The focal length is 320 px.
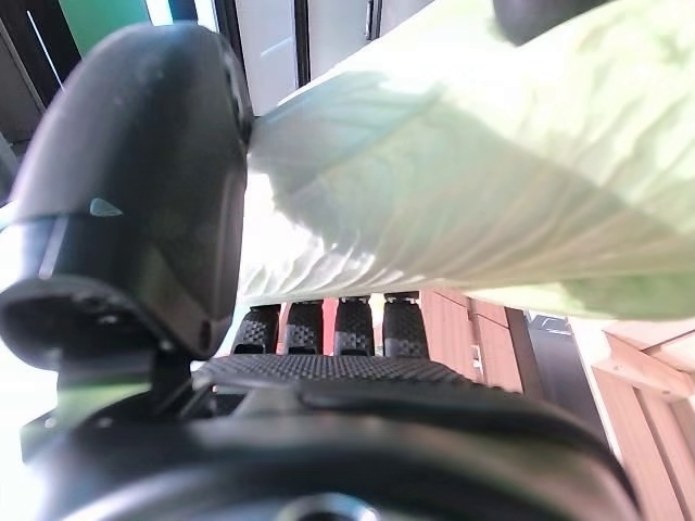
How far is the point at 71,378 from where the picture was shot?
5.0 centimetres

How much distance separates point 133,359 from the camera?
5.0 cm

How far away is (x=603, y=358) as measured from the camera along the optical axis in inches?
12.68

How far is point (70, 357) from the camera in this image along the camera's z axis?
50 mm

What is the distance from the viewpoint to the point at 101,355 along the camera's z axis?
5.1cm

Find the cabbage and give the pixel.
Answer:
[455,186]

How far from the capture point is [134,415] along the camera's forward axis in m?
0.049
